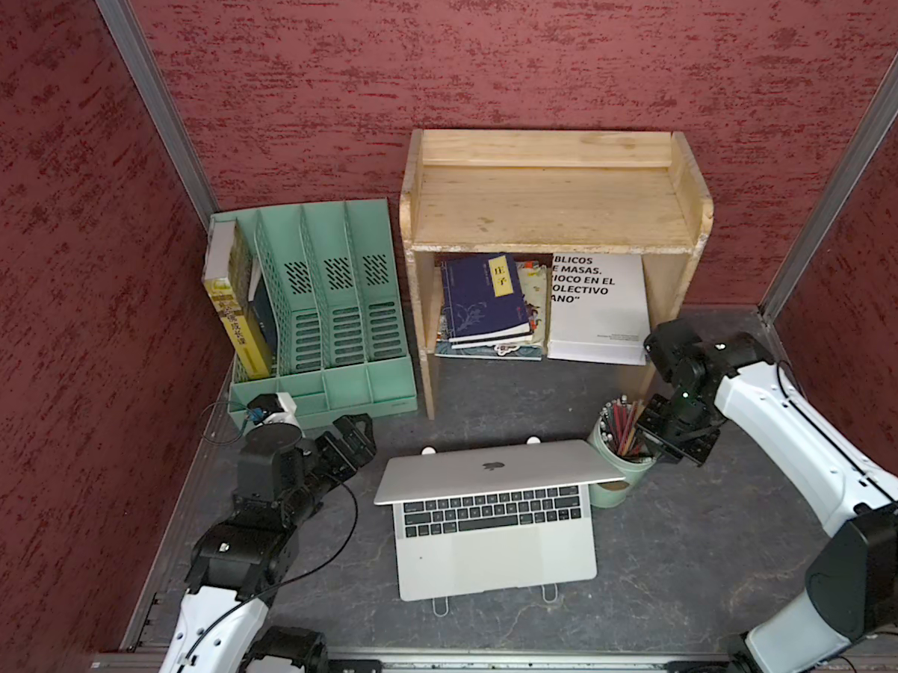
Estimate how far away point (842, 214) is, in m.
1.028
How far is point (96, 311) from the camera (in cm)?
76.8
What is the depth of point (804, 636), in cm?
56.1
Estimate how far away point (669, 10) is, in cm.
79.5
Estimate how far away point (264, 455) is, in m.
0.534
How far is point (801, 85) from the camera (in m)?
0.889
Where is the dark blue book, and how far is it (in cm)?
(483, 297), 90.8 cm
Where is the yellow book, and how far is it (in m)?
(227, 272), 0.912 m
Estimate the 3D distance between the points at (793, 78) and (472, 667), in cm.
104.8
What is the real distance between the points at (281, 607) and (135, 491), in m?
0.304
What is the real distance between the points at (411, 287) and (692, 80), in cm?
57.5
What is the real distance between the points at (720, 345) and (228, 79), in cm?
85.6
